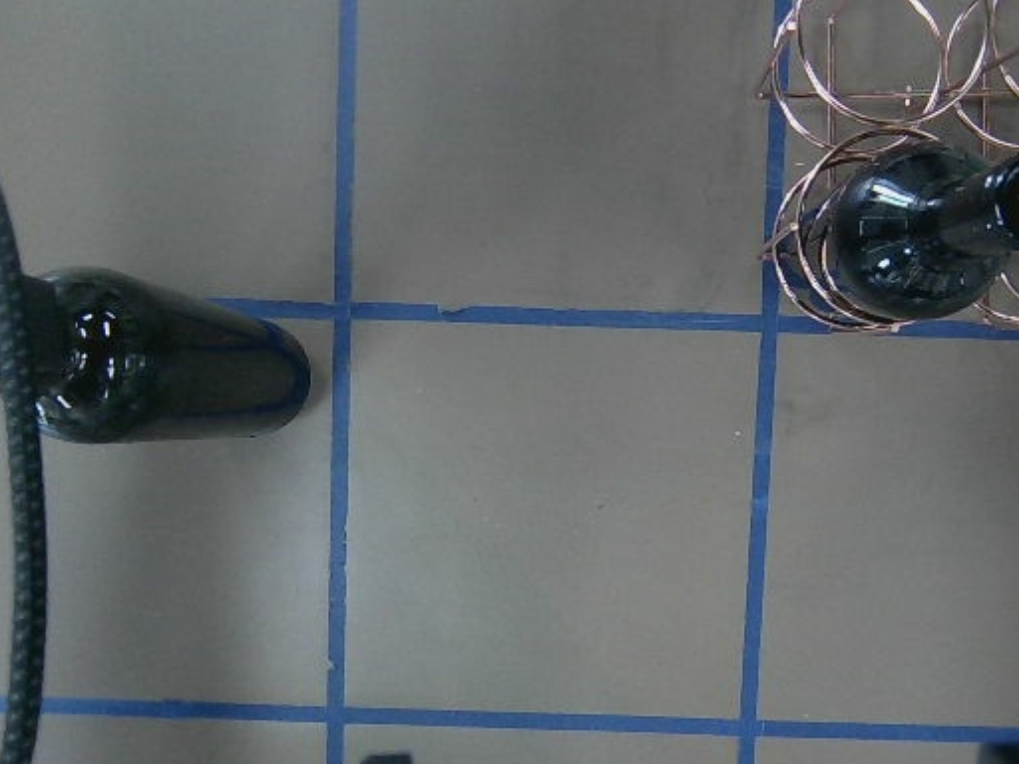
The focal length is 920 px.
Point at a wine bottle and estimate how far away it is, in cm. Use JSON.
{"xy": [924, 223], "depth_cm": 33.5}
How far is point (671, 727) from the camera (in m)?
0.547
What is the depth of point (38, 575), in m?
0.278
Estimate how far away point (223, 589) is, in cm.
53.9
